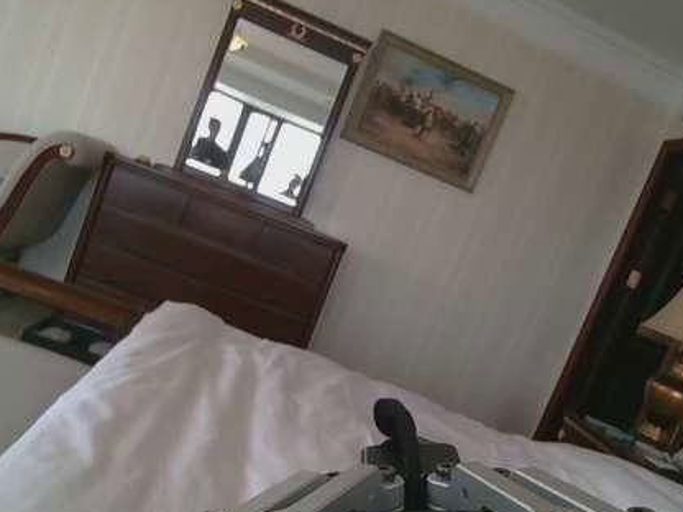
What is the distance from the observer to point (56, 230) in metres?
3.379

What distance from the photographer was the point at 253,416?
3.477ft

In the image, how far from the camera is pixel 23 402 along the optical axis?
120.1 centimetres

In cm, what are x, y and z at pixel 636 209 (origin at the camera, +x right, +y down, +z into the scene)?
(171.7, -27.1, 373.2)

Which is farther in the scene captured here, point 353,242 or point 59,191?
point 353,242

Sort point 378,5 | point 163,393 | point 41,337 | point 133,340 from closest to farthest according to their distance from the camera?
point 163,393 < point 133,340 < point 41,337 < point 378,5

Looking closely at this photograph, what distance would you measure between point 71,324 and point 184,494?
8.593 feet

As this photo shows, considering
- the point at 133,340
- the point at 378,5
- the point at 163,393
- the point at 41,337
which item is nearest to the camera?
the point at 163,393

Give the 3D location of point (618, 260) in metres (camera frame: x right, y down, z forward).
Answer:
(1.605, 0.025, 3.700)

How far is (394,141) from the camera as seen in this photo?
3.588 m

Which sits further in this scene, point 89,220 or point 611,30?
point 611,30

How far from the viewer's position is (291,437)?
100.7 cm

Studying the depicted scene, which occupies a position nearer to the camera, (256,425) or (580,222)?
(256,425)

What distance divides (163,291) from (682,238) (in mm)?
2833

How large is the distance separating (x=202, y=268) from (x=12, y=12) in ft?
5.244

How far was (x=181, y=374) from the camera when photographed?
3.589ft

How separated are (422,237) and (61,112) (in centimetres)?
198.9

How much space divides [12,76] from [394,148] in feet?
6.438

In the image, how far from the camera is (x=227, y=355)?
1356mm

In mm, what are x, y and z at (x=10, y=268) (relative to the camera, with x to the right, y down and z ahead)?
(-776, 31, 1554)

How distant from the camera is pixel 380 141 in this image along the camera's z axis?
357.9 cm

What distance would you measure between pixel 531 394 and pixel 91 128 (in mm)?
2865

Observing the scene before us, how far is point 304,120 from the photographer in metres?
3.499
